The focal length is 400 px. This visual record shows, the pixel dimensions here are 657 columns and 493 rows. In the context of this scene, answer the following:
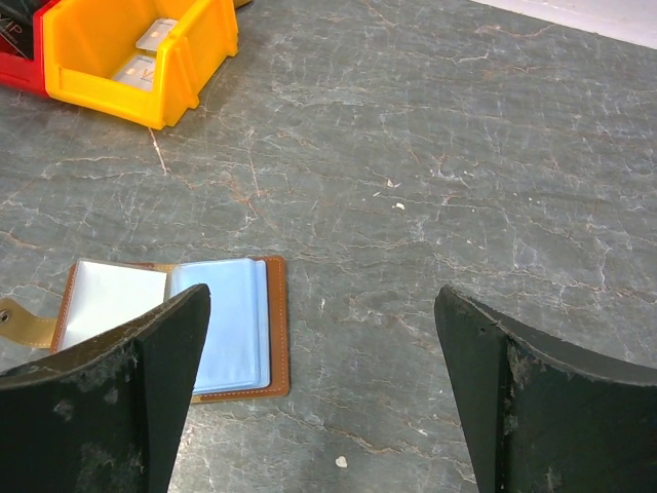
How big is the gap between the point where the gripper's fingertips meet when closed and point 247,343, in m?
0.144

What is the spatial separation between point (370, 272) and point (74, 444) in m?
0.258

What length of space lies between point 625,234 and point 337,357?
0.877 feet

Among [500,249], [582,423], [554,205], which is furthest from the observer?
[554,205]

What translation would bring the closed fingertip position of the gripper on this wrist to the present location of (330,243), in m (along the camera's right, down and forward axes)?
(0.005, -0.021, 0.178)

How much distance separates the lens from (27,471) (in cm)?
6.2

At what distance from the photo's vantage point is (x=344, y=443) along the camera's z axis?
0.254m

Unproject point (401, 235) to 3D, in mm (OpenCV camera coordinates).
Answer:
(62, -10, 332)

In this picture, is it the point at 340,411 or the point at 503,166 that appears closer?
the point at 340,411

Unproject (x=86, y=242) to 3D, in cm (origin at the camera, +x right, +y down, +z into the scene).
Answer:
(-19.5, -0.4, 32.4)

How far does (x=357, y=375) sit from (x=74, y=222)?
0.862ft

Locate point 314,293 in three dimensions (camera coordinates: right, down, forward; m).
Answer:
(-0.009, 0.034, 0.305)

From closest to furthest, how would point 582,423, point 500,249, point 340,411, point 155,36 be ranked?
point 582,423 → point 340,411 → point 500,249 → point 155,36

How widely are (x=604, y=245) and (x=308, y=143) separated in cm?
27.1

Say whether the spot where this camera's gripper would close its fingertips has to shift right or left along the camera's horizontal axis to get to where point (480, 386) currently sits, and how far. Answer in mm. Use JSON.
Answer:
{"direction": "right", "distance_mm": 44}

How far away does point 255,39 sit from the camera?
18.24 inches

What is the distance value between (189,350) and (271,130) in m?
0.300

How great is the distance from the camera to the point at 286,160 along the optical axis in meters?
0.371

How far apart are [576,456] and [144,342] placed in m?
0.092

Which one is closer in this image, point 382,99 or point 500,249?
point 500,249

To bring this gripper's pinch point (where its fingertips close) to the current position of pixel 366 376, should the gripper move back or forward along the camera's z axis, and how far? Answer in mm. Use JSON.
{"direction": "forward", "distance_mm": 126}

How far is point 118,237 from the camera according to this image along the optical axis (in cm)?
32.6

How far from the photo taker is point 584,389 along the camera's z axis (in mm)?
65

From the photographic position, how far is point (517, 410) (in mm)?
88

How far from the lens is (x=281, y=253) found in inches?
12.68

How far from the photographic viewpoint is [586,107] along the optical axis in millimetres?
416

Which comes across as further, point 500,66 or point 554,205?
point 500,66
